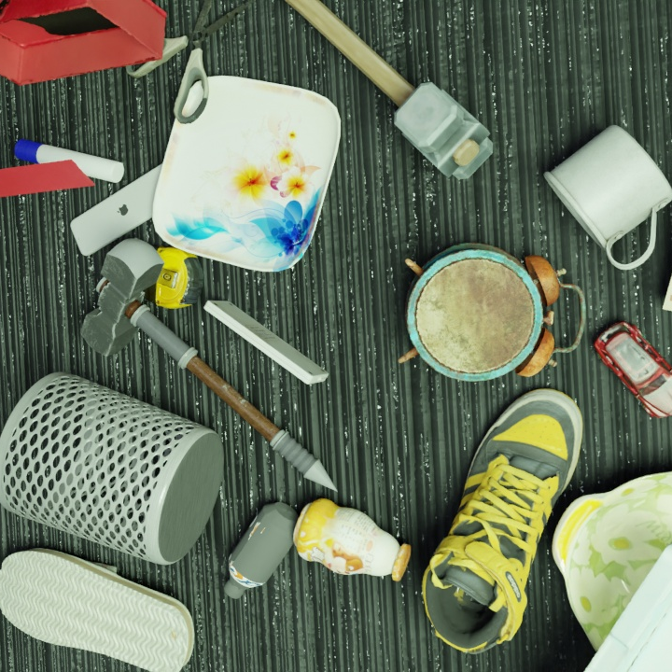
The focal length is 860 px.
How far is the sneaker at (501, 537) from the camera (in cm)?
74.0
